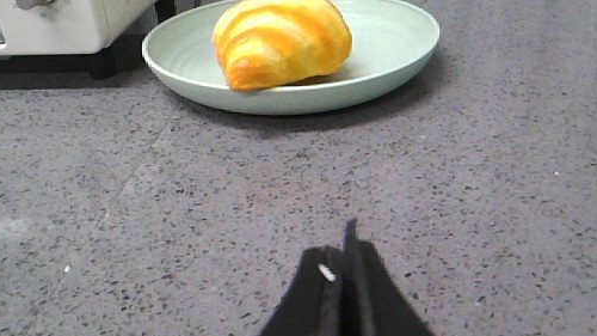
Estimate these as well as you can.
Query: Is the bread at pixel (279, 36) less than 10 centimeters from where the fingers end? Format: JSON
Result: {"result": false}
